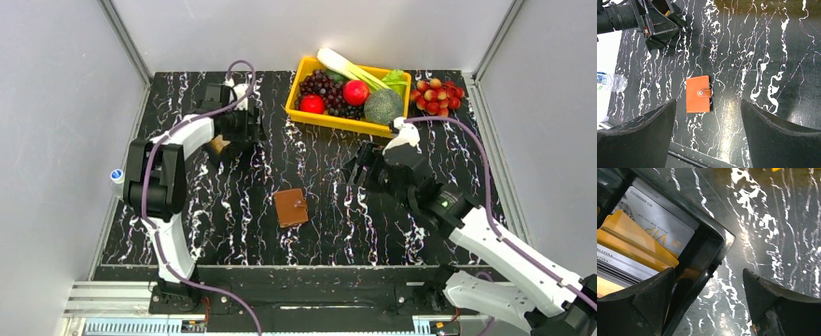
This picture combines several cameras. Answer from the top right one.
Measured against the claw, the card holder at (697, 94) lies left.
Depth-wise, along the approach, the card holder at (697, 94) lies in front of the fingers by 148 millimeters.
